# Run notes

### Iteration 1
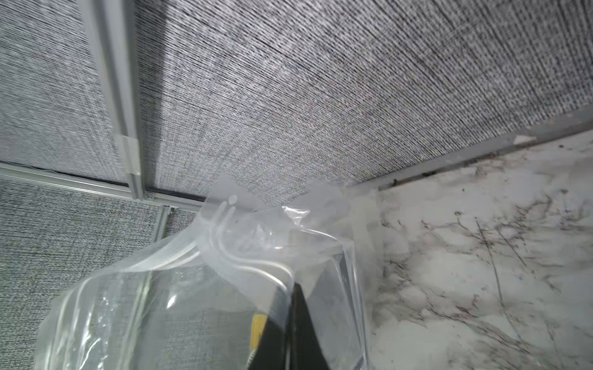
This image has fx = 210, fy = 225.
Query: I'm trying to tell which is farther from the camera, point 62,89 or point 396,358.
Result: point 396,358

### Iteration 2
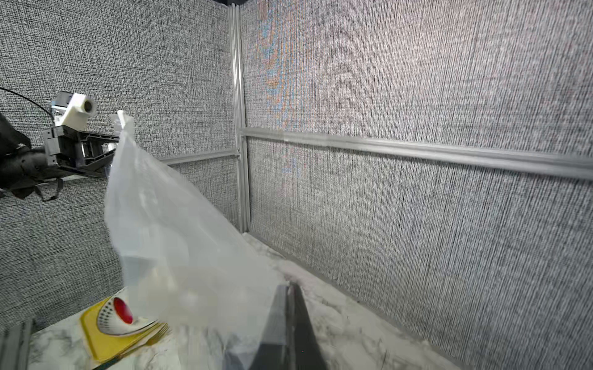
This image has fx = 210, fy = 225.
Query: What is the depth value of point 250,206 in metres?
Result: roughly 1.061 m
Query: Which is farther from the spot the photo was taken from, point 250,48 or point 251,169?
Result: point 251,169

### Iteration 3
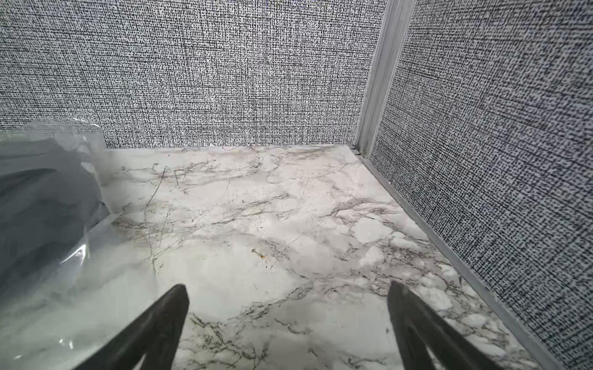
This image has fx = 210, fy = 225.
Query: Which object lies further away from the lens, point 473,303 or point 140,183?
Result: point 140,183
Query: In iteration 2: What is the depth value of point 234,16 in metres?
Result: roughly 0.855 m
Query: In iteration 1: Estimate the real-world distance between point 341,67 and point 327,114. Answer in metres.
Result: roughly 0.069 m
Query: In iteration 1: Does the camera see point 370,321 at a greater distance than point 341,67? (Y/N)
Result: Y
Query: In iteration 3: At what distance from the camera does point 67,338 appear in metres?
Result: roughly 0.171 m
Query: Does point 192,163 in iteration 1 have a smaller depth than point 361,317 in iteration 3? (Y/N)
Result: N
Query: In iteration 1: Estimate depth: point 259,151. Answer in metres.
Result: roughly 0.379 m
